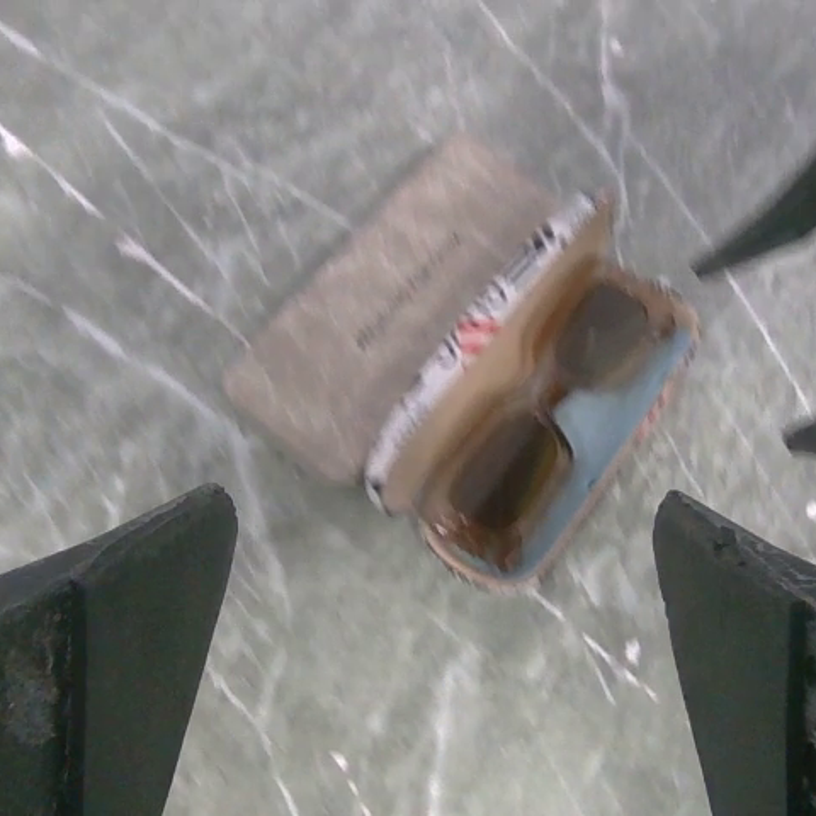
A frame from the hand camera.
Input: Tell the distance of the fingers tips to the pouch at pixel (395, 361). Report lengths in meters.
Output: approximately 0.156 m
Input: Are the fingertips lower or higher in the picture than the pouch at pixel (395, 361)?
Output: lower
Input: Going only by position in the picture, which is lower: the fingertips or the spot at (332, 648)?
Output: the spot at (332, 648)
